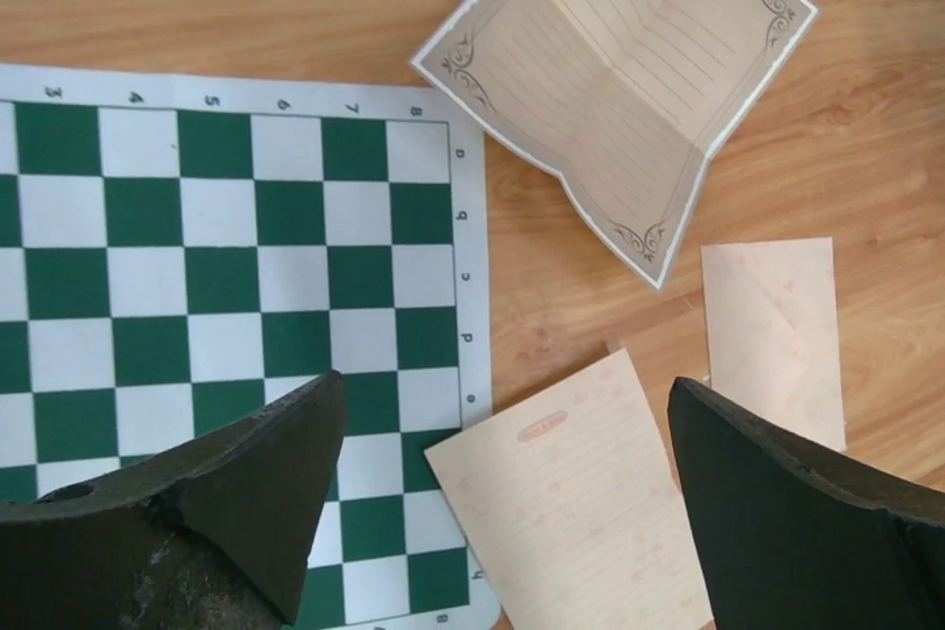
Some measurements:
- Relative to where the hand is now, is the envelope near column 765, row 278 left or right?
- right
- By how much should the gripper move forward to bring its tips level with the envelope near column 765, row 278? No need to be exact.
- Estimated 0.20 m.
